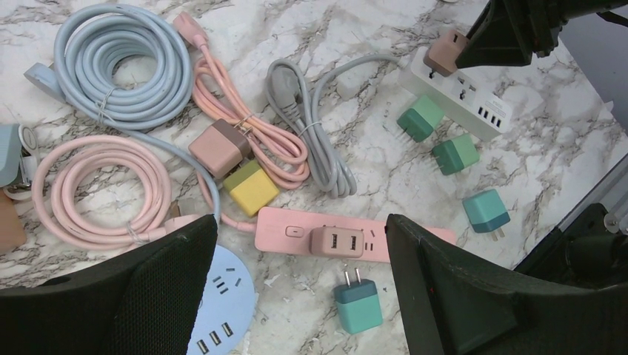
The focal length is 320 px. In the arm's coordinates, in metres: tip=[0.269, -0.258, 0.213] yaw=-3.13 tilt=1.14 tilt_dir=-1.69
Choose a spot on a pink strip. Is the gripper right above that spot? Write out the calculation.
Pink strip: pixel (278, 239)
Where the gripper would land: (259, 242)
Gap right in the image ≈ 0.018 m
Gap up in the image ≈ 0.003 m
Image right, in the arm's axes = (cos(yaw), sin(yaw)) = (cos(-3.13), sin(-3.13)) = (-1.000, -0.012)
Image up, in the arm's axes = (-sin(yaw), cos(yaw)) = (0.012, -1.000)
Move = gap right * image right + gap up * image up = 0.018 * (-1.000, -0.012) + 0.003 * (0.012, -1.000) = (-0.018, -0.003) m
Goal = tip + move = (0.269, -0.258) + (-0.018, -0.003) = (0.251, -0.261) m
Length of the move = sqrt((-0.018)^2 + (-0.003)^2) = 0.018 m
Lined up (within 0.02 m)? 0.018 < 0.02, so yes
